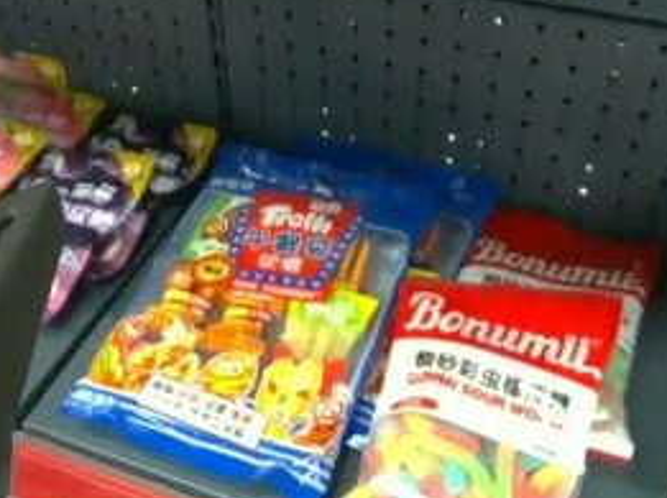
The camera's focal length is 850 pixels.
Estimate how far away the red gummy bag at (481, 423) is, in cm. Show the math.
Actual size: about 11.6 cm
Endpoints: (374, 398), (587, 449)
Apparent size = sqrt((587 - 374)^2 + (449 - 398)^2) = 219 px
Depth = focal length * actual size / apparent size = 850 * 11.6 / 219 = 45.0 cm
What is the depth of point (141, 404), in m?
0.468
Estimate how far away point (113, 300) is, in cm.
57.6
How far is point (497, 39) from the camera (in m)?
0.554
